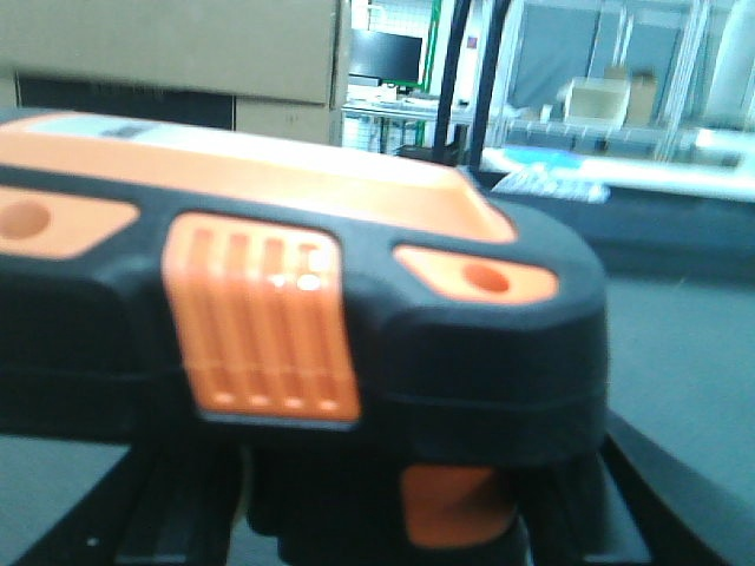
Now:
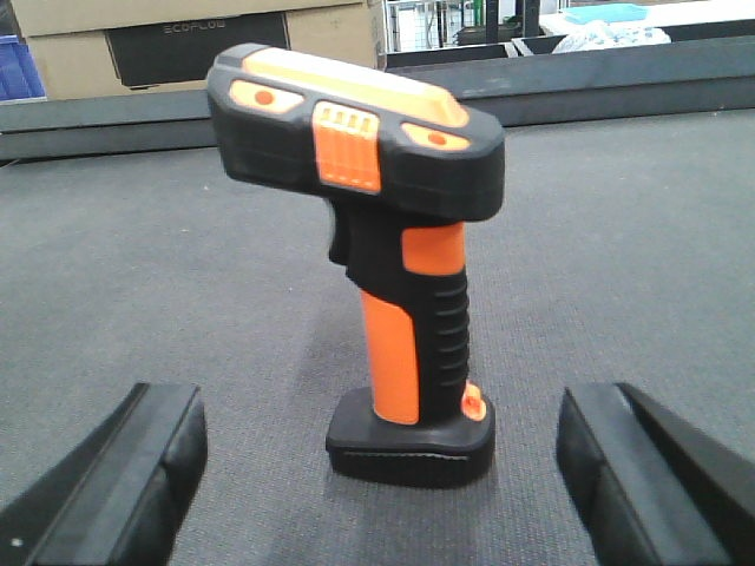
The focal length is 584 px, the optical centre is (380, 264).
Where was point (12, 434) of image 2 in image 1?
out of view
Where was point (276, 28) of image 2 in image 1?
[224, 115]
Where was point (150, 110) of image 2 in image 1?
hidden
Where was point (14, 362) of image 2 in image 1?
out of view
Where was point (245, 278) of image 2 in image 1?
hidden
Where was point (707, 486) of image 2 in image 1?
on the gripper
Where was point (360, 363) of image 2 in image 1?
out of view
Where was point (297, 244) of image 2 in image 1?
hidden
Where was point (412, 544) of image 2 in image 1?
out of view
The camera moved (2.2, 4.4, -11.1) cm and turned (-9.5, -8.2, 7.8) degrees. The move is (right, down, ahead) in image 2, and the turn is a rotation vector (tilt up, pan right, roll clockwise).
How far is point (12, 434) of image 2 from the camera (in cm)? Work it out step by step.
Match in image 1: out of view, so can't triangulate
Estimated depth ≈ 32.1 cm
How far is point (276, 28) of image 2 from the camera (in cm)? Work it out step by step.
Match in image 1: (224, 115)
Lens distortion: small
Corrected for the turn = (224, 115) rotated by (9.5, 8.2, -7.8) degrees = (279, 31)
Shift in x = 279 - 276 = 3 px, too small to triangulate
Estimated depth ≈ 79.1 cm
